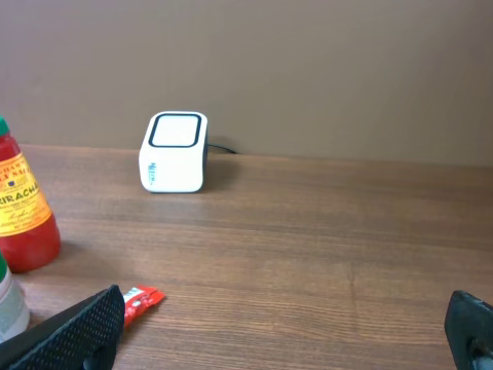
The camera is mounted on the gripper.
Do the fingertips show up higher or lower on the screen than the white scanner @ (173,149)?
The fingertips are lower in the photo.
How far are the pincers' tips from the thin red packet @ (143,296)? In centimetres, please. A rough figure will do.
26 centimetres away.
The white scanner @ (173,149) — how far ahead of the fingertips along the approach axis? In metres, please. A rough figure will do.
0.38 metres along the approach axis.
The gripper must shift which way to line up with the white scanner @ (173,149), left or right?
I'd say left.
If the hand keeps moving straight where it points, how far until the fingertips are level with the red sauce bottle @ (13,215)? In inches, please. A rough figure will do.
The red sauce bottle @ (13,215) is 8 inches ahead.
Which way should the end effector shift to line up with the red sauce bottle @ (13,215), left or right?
That's left.
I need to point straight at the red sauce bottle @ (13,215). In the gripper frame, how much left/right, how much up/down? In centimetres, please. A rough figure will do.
In the end effector's frame, pointing the fingers straight at the red sauce bottle @ (13,215) calls for a shift of 26 centimetres left and 8 centimetres down.
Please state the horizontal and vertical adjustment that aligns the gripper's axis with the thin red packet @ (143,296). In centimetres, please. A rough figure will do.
The alignment correction needed for the thin red packet @ (143,296) in gripper coordinates is 13 centimetres left and 15 centimetres down.
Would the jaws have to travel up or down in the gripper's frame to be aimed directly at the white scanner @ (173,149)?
In the gripper's frame, pointing straight at the white scanner @ (173,149) requires the gripper to move down.
